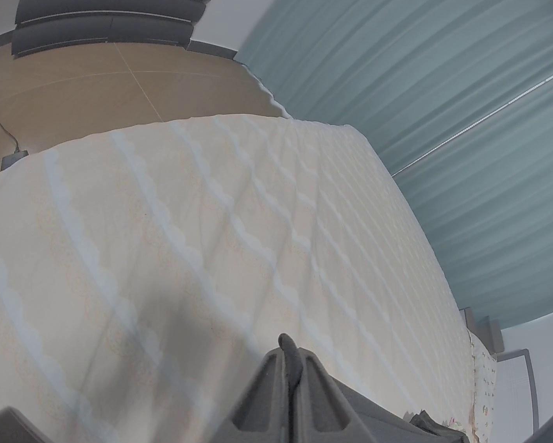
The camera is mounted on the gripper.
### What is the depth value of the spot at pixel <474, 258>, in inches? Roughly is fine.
42 in

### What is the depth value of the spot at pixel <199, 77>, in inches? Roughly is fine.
48 in

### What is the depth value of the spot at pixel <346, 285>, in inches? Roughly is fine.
12 in

